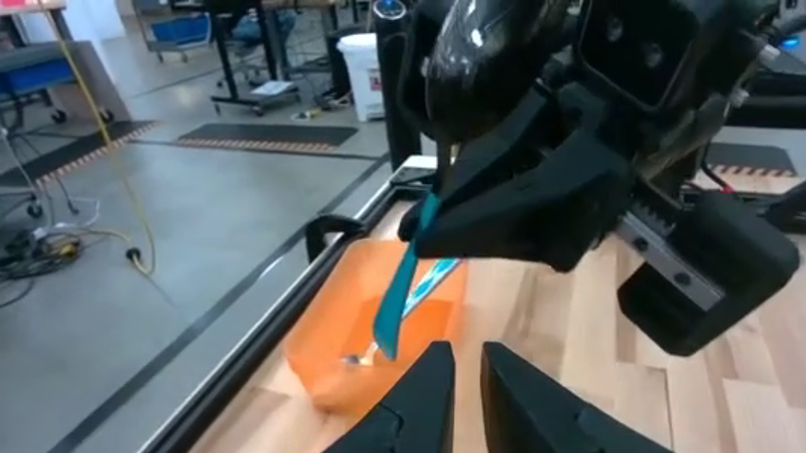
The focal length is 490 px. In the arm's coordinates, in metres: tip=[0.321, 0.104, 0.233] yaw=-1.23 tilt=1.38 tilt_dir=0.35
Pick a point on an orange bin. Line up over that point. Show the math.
Orange bin: at (329, 337)
Spot straight below the gripper: below the image
Gap right in the image ≈ -0.112 m
Gap up in the image ≈ 0.276 m
Image right, in the arm's axes = (cos(yaw), sin(yaw)) = (cos(-1.23), sin(-1.23)) = (0.334, -0.942)
Image up, in the arm's axes = (-sin(yaw), cos(yaw)) = (0.942, 0.334)
Move = gap right × image right + gap up × image up = -0.112 × (0.334, -0.942) + 0.276 × (0.942, 0.334) = (0.223, 0.198) m
New position = tip + move = (0.321, 0.104) + (0.223, 0.198) = (0.544, 0.302) m
Length of the move = √(0.223² + 0.198²) = 0.298 m
Lined up already (within 0.02 m)? 0.298 ≥ 0.02, so no
